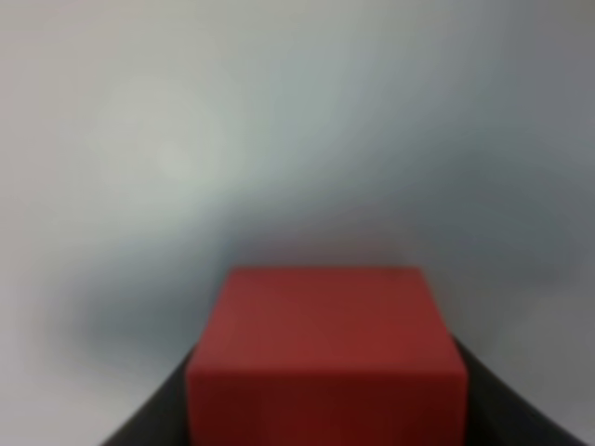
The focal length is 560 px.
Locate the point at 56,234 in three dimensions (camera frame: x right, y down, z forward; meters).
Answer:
(-0.050, 0.002, 0.118)

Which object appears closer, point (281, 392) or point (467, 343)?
point (281, 392)

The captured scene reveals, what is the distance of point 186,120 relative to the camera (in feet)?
0.362

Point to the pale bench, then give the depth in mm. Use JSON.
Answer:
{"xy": [187, 139], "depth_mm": 111}

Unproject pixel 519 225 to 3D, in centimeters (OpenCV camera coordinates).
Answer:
(4.5, 0.0, 11.3)

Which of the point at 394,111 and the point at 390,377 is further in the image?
the point at 394,111

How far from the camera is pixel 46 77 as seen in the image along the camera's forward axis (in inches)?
4.32

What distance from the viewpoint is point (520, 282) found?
116 mm

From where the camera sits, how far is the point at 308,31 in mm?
105

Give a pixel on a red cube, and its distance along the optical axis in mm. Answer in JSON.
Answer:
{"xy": [325, 353], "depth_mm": 91}

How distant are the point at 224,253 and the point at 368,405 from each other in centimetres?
4.5

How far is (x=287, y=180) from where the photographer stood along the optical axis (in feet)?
0.369

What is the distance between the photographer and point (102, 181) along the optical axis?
0.376ft

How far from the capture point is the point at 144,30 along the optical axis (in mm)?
106

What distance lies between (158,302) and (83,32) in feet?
0.184

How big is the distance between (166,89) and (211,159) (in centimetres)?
1.6

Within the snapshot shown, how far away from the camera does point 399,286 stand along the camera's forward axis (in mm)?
112
